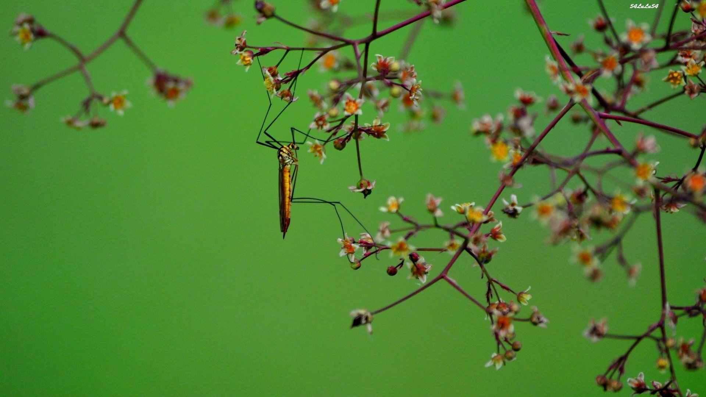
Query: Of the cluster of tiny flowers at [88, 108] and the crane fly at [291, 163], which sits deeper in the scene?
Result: The crane fly.
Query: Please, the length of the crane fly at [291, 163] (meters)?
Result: 0.037 meters.
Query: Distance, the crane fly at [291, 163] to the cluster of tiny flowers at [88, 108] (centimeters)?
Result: 4.1 centimeters.
